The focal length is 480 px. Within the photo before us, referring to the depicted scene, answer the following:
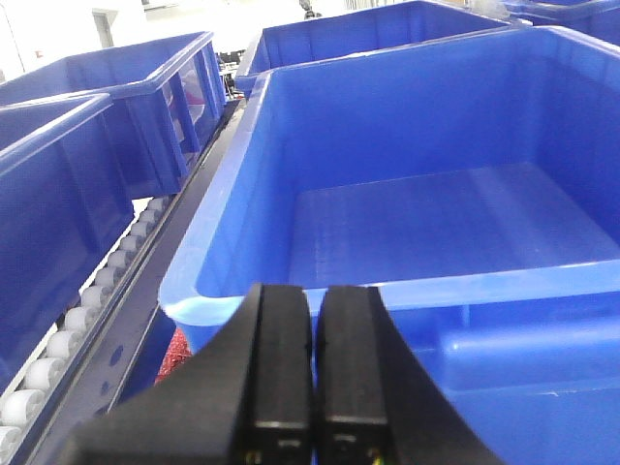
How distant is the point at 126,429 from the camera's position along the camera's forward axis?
6.3cm

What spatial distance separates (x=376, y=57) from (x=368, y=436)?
50.8cm

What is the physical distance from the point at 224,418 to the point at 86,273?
51.3 centimetres

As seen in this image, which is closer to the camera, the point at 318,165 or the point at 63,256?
the point at 63,256

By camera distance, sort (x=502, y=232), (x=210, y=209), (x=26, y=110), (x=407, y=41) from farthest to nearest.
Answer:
(x=407, y=41)
(x=26, y=110)
(x=502, y=232)
(x=210, y=209)

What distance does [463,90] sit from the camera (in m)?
0.543

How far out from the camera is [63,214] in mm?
491

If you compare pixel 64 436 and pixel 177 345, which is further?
pixel 177 345

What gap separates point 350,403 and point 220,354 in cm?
2.5

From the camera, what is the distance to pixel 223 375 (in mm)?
80

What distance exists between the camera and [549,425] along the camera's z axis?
0.647ft

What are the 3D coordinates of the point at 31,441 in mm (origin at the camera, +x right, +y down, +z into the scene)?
(-203, 176, 366)

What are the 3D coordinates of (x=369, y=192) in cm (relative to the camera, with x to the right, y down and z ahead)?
(8.7, -2.3, 58.4)

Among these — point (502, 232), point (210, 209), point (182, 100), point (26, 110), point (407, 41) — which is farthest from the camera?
point (407, 41)

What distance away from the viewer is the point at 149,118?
0.633m

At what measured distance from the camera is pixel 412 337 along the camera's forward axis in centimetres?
18.1

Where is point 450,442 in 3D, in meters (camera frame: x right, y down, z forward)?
(0.021, 0.032, 0.067)

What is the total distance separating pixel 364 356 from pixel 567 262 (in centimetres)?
39.2

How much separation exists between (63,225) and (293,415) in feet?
1.564

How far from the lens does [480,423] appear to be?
19.7 centimetres

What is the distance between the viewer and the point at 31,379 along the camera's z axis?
412 mm

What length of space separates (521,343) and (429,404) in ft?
0.387

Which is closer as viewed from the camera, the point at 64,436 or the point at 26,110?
the point at 64,436
